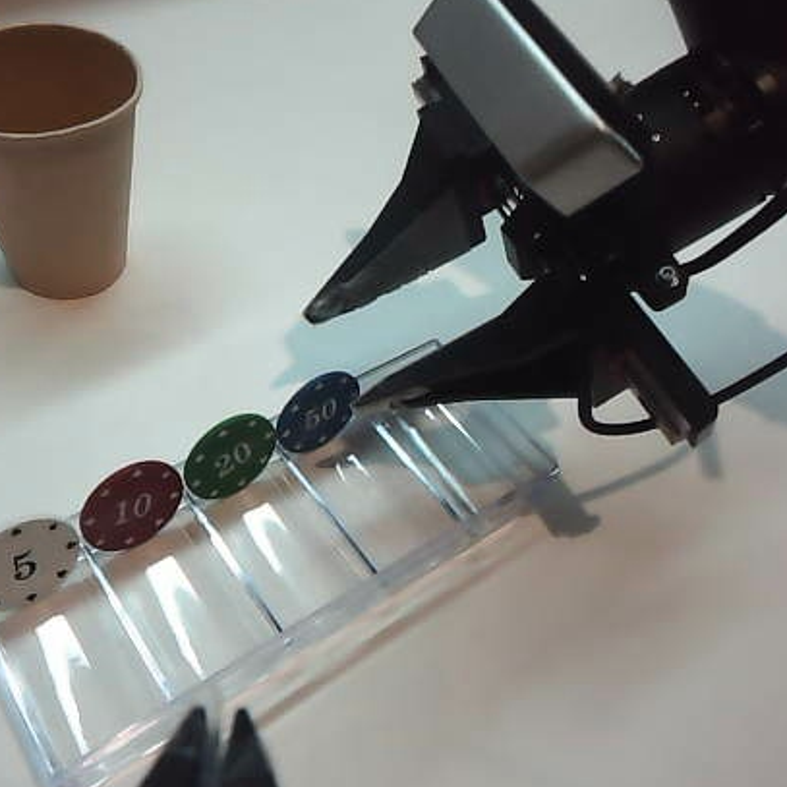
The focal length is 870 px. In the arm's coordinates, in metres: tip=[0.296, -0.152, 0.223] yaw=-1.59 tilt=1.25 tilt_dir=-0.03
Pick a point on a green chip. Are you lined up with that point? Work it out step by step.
Green chip: pixel (234, 449)
Going straight down, the gripper lands: below the image
Gap right in the image ≈ -0.011 m
Gap up in the image ≈ 0.162 m
Image right, in the arm's axes = (cos(yaw), sin(yaw)) = (cos(-1.59), sin(-1.59)) = (-0.019, -1.000)
Image up, in the arm's axes = (-sin(yaw), cos(yaw)) = (1.000, -0.019)
Move = gap right × image right + gap up × image up = -0.011 × (-0.019, -1.000) + 0.162 × (1.000, -0.019) = (0.162, 0.008) m
Goal = tip + move = (0.296, -0.152) + (0.162, 0.008) = (0.458, -0.144) m
Distance to move = √(0.162² + 0.008²) = 0.162 m
Lined up (within 0.02 m)? 0.162 ≥ 0.02, so no
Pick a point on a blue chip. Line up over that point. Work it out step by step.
Blue chip: pixel (316, 410)
Going straight down, the gripper lands: below the image
Gap right in the image ≈ 0.019 m
Gap up in the image ≈ 0.182 m
Image right, in the arm's axes = (cos(yaw), sin(yaw)) = (cos(-1.59), sin(-1.59)) = (-0.019, -1.000)
Image up, in the arm's axes = (-sin(yaw), cos(yaw)) = (1.000, -0.019)
Move = gap right × image right + gap up × image up = 0.019 × (-0.019, -1.000) + 0.182 × (1.000, -0.019) = (0.182, -0.022) m
Goal = tip + move = (0.296, -0.152) + (0.182, -0.022) = (0.478, -0.174) m
Distance to move = √(0.182² + (-0.022)²) = 0.183 m
Lined up already (within 0.02 m)? 0.183 ≥ 0.02, so no
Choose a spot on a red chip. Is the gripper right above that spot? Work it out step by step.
Red chip: pixel (136, 497)
Going straight down, the gripper lands: below the image
Gap right in the image ≈ -0.043 m
Gap up in the image ≈ 0.139 m
Image right, in the arm's axes = (cos(yaw), sin(yaw)) = (cos(-1.59), sin(-1.59)) = (-0.019, -1.000)
Image up, in the arm's axes = (-sin(yaw), cos(yaw)) = (1.000, -0.019)
Move = gap right × image right + gap up × image up = -0.043 × (-0.019, -1.000) + 0.139 × (1.000, -0.019) = (0.140, 0.040) m
Goal = tip + move = (0.296, -0.152) + (0.140, 0.040) = (0.436, -0.112) m
Distance to move = √(0.140² + 0.040²) = 0.146 m
Lined up (within 0.02 m)? 0.146 ≥ 0.02, so no
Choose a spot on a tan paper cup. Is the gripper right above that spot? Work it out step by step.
Tan paper cup: pixel (37, 99)
Going straight down, the gripper lands: below the image
Gap right in the image ≈ -0.101 m
Gap up in the image ≈ 0.300 m
Image right, in the arm's axes = (cos(yaw), sin(yaw)) = (cos(-1.59), sin(-1.59)) = (-0.019, -1.000)
Image up, in the arm's axes = (-sin(yaw), cos(yaw)) = (1.000, -0.019)
Move = gap right × image right + gap up × image up = -0.101 × (-0.019, -1.000) + 0.300 × (1.000, -0.019) = (0.302, 0.095) m
Goal = tip + move = (0.296, -0.152) + (0.302, 0.095) = (0.598, -0.057) m
Distance to move = √(0.302² + 0.095²) = 0.317 m
Lined up (within 0.02 m)? 0.317 ≥ 0.02, so no
